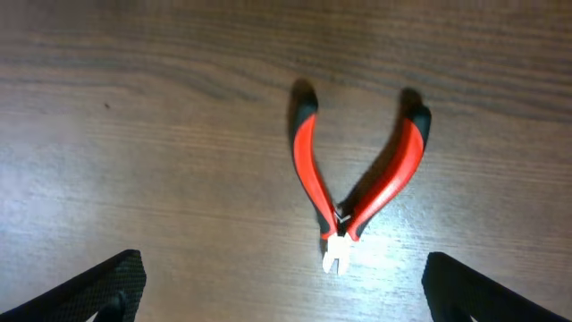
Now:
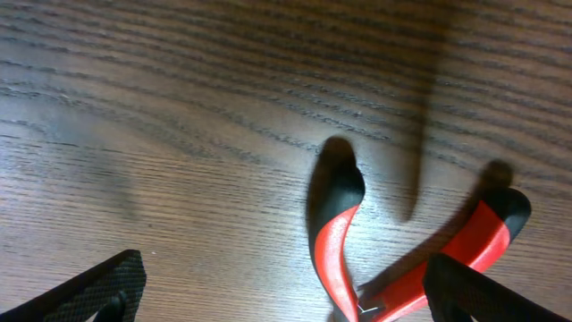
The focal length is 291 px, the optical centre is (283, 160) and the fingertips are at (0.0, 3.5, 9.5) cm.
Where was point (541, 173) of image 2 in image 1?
[440, 95]
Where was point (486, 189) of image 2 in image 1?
[406, 110]
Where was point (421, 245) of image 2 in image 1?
[374, 162]
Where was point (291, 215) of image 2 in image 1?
[278, 140]
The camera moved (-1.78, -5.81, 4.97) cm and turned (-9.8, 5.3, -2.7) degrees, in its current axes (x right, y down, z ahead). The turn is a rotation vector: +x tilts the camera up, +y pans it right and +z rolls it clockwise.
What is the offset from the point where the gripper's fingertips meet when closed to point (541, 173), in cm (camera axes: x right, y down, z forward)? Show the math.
Same point in image 1: (440, 95)
Lens distortion: small
Corrected for the turn = (440, 95) rotated by (9.8, -5.3, 2.7) degrees = (418, 52)
Parallax in x = 418 - 541 = -123 px
Pixels from centre = 418 - 283 = 135 px
Depth = (focal length × move right - pixels from centre × move ahead) / parallax = (291 × (-1.78) - 135 × 4.97) / (-123) = (-517.98 - 670.95) / (-123) = -1188.93 / (-123) = 9.7 cm
Right of the camera = (x - centre x) × depth / focal length = (541 - 283) × 9.7 / 291 = 8.6 cm
Down from the camera = (y - centre y) × depth / focal length = (173 - 160) × 9.7 / 291 = 0.4 cm
From the fingertips = (right, down, depth) - fingertips = (8.6, 0.4, 9.7) - (0.0, 3.5, 9.5) = (8.6, -3.1, 0.2) cm
Is that point where the fingertips would close? no
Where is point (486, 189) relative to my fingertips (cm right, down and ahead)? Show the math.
Same point in image 1: (406, 110)
Lens distortion: small
Corrected for the turn = (406, 110) rotated by (9.8, -5.3, 2.7) degrees = (383, 65)
Parallax in y = 65 - 189 = -124 px
Pixels from centre = 65 - 160 = -95 px
Depth = (focal length × move down - pixels from centre × move ahead) / parallax = (291 × (-5.81) - (-95) × 4.97) / (-124) = (-1690.71 - (-472.15)) / (-124) = -1218.56 / (-124) = 9.8 cm
Right of the camera = (x - centre x) × depth / focal length = (486 - 283) × 9.8 / 291 = 6.8 cm
Down from the camera = (y - centre y) × depth / focal length = (189 - 160) × 9.8 / 291 = 1.0 cm
From the fingertips = (right, down, depth) - fingertips = (6.8, 1.0, 9.8) - (0.0, 3.5, 9.5) = (6.8, -2.5, 0.3) cm
Is that point where the fingertips would close? no
